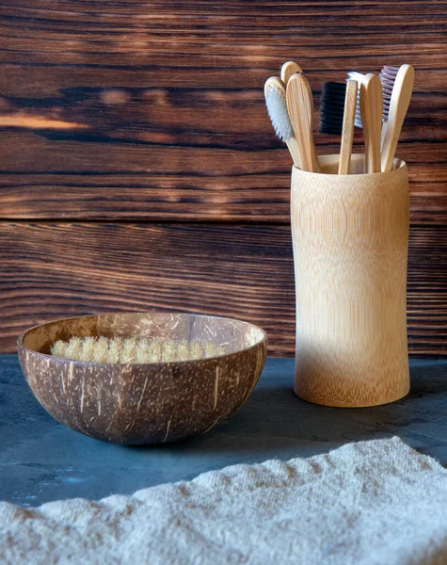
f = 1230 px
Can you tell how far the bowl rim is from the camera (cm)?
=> 60.2
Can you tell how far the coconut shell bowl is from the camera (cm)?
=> 60.3
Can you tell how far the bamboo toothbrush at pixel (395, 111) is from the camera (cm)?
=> 67.1
